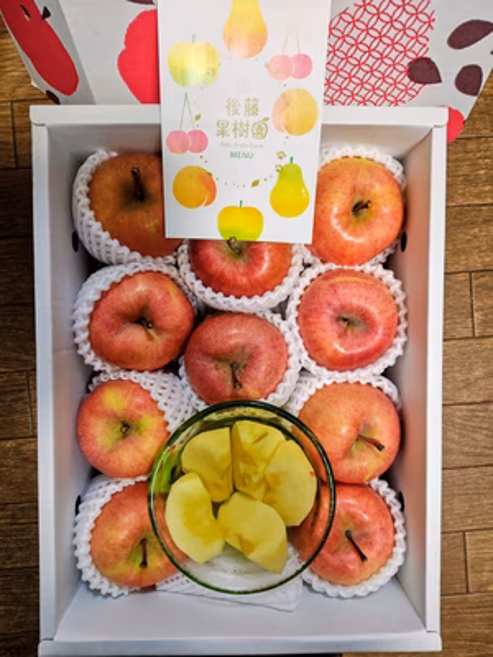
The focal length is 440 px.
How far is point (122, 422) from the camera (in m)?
0.310
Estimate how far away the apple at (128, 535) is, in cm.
34.9
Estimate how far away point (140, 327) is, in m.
0.305
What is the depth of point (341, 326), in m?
0.308
